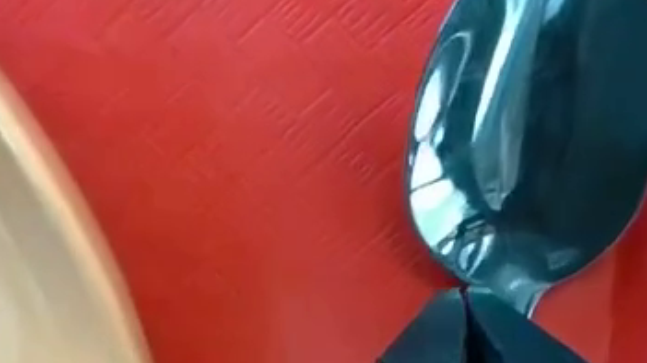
Pixel (404,240) — depth?
[A] 79 millimetres
[B] 165 millimetres
[C] 115 millimetres
[D] 239 millimetres
Answer:
[C]
Could you check if pixel (336,124) is closer to the camera than 300 millimetres?
[A] Yes
[B] No
Answer:
[A]
Give the 3D distance separating pixel (404,240) and pixel (505,157).
[A] 13 millimetres
[B] 3 millimetres
[C] 7 millimetres
[D] 25 millimetres
Answer:
[D]
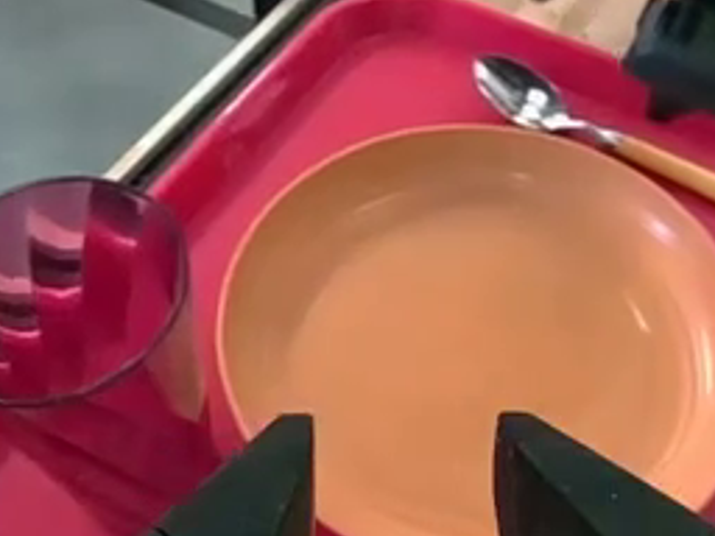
Pixel (322,353) — depth?
[A] 141 millimetres
[B] 451 millimetres
[C] 79 millimetres
[D] 252 millimetres
Answer:
[B]
Could you check if pixel (51,57) is closer to the camera than 4000 millimetres?
[A] Yes
[B] No
Answer:
[A]
Give the 3D distance separating pixel (434,252) and pixel (51,57).
[A] 3023 millimetres
[B] 1663 millimetres
[C] 915 millimetres
Answer:
[B]
